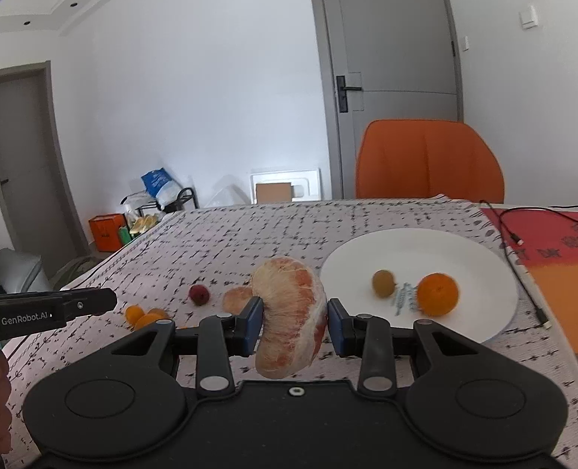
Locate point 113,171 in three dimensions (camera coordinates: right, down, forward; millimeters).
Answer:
(-1592, -569, 2113)

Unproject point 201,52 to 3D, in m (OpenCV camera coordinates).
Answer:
(-0.621, -1.269, 1.576)

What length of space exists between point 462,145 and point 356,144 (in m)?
0.998

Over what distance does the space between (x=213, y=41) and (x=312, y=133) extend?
97.2 cm

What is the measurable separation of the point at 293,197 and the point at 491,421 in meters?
1.857

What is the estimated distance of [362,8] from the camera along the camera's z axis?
125.0 centimetres

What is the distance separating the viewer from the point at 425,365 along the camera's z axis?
64 millimetres

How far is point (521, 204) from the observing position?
34.95 inches

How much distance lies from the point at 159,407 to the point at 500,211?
1.997 ft

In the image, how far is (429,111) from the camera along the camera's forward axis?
57.38 inches

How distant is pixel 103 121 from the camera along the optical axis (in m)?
1.912

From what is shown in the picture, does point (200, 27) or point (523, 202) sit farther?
point (200, 27)

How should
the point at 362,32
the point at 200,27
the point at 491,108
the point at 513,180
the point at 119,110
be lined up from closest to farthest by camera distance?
1. the point at 513,180
2. the point at 491,108
3. the point at 362,32
4. the point at 200,27
5. the point at 119,110

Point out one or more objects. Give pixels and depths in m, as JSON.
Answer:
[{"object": "orange", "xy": [437, 293], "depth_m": 0.224}, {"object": "peeled pomelo segment", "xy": [291, 315], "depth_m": 0.128}, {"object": "white bowl", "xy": [475, 248], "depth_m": 0.276}]

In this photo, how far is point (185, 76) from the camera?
167.7 centimetres

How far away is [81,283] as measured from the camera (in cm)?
38.2

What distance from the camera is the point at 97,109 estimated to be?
6.130 ft

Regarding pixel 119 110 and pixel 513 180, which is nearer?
pixel 513 180
